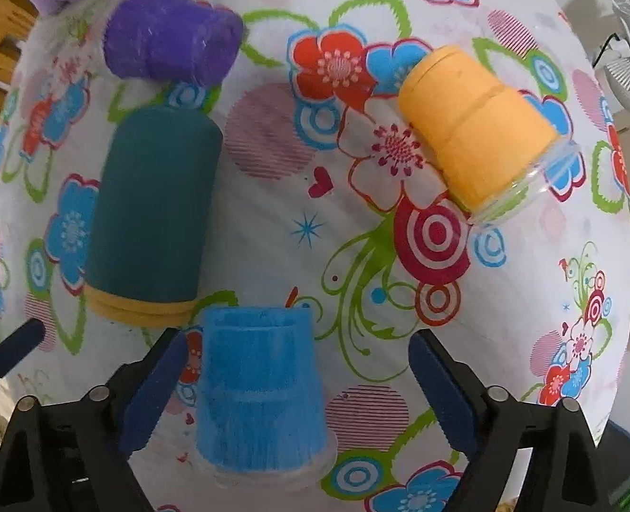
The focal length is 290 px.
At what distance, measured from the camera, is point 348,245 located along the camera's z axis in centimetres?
16.2

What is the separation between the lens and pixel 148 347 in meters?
0.172

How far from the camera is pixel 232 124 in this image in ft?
0.538

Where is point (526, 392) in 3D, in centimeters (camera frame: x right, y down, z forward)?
(15.9, 10.2, 15.8)

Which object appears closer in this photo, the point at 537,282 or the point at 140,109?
the point at 140,109

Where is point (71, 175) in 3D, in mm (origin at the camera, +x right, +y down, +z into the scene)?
(-200, -66, 173)

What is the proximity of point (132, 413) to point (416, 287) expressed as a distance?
150 millimetres

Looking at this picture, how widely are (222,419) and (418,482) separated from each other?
169 millimetres

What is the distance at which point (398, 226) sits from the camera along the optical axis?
161 mm

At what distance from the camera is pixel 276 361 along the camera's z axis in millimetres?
113

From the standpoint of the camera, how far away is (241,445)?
0.329 feet

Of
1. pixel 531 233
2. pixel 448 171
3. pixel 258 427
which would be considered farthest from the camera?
pixel 531 233

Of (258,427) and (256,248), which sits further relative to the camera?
(256,248)

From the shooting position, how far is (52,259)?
0.175 m

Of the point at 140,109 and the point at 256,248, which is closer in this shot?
the point at 140,109

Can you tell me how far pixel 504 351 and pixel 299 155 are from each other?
0.183 m

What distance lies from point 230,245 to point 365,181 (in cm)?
8.6

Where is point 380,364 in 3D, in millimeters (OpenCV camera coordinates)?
(40, 65, 163)

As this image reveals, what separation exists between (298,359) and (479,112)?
0.132 m

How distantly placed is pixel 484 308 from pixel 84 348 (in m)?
0.297

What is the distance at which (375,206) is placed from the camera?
6.34 inches

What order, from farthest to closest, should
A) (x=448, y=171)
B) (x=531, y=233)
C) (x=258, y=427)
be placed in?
(x=531, y=233) → (x=448, y=171) → (x=258, y=427)

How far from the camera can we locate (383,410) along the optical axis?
0.164 metres
